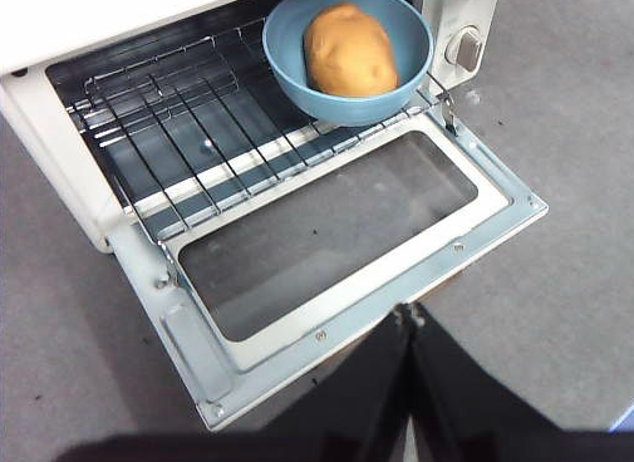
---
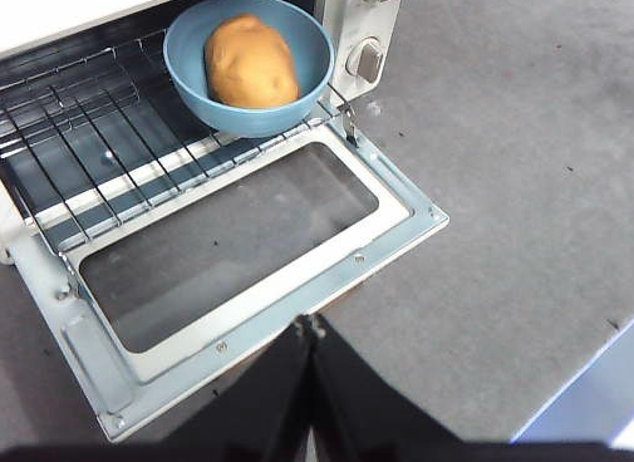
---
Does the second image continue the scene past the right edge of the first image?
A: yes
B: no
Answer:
A
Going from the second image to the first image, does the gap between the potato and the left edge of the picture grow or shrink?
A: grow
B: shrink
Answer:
A
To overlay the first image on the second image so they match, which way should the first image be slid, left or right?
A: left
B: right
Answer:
A
